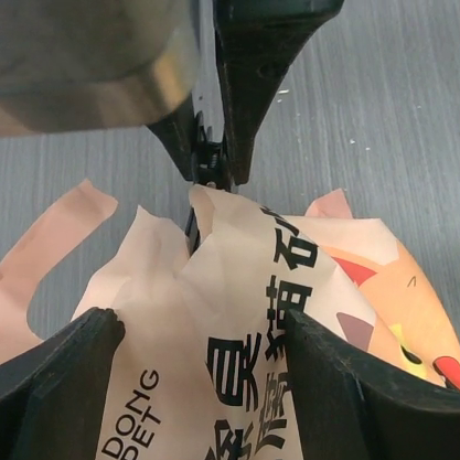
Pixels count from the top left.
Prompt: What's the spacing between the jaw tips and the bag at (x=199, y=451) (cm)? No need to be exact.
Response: 4 cm.

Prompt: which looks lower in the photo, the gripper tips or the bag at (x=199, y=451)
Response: The bag at (x=199, y=451).

